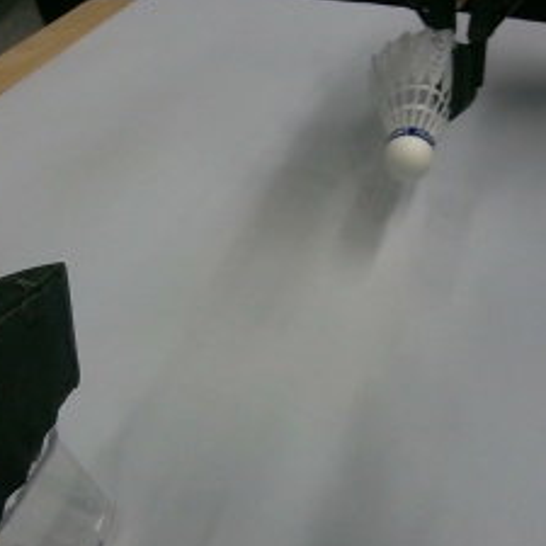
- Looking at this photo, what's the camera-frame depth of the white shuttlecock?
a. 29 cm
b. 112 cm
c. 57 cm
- a. 29 cm
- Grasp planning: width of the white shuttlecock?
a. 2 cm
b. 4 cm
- b. 4 cm
